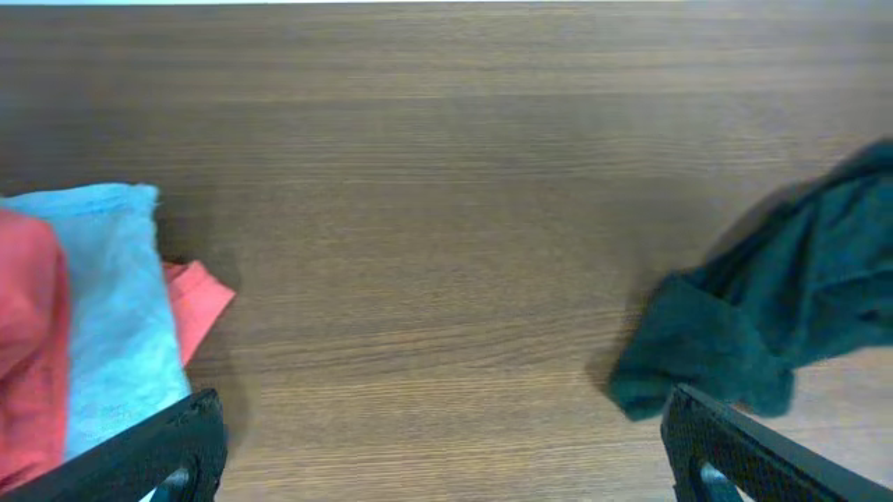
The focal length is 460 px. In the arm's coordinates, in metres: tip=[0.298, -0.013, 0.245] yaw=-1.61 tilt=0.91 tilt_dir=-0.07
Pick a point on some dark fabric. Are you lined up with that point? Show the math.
Dark fabric: pixel (783, 306)
Going straight down, the gripper lands at: (429, 453)
Error right in the image ~ 0.284 m
Error up in the image ~ 0.112 m
Image right, in the arm's axes = (cos(yaw), sin(yaw)) = (cos(-1.61), sin(-1.61)) = (-0.039, -0.999)
Image up, in the arm's axes = (-sin(yaw), cos(yaw)) = (0.999, -0.039)
Move = error right * image right + error up * image up = 0.284 * (-0.039, -0.999) + 0.112 * (0.999, -0.039) = (0.101, -0.288) m
Target = tip + move = (0.298, -0.013) + (0.101, -0.288) = (0.399, -0.301) m
Distance to move = sqrt(0.101**2 + (-0.288)**2) = 0.305 m
Lined up (within 0.02 m)? 0.305 >= 0.02, so no
